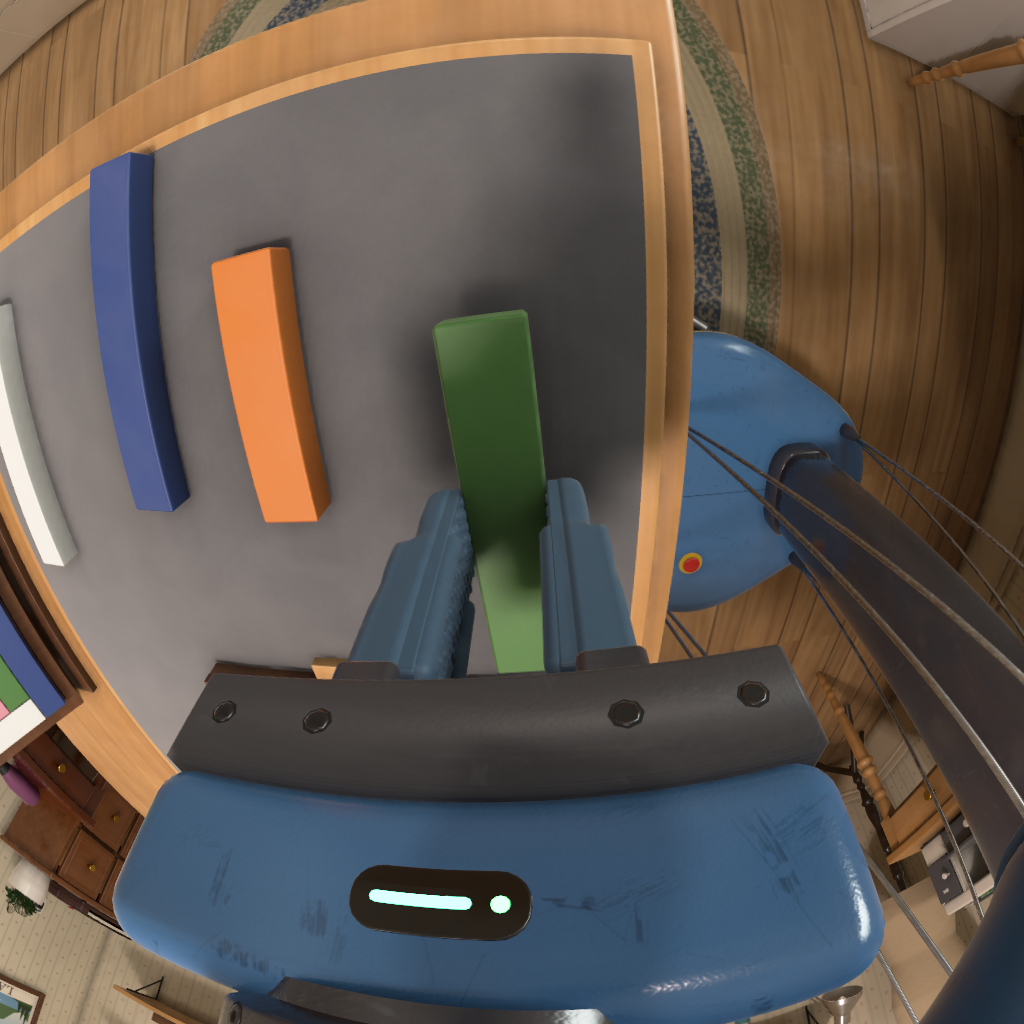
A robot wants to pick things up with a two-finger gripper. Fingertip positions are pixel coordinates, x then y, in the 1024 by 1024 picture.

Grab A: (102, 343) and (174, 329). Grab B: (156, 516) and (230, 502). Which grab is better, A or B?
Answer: A

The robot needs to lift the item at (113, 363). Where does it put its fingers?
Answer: [[95, 368], [190, 323]]

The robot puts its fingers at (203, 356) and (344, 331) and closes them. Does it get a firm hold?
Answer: Yes

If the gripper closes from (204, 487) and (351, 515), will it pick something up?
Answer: No

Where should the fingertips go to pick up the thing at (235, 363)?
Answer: [[226, 394], [332, 379]]

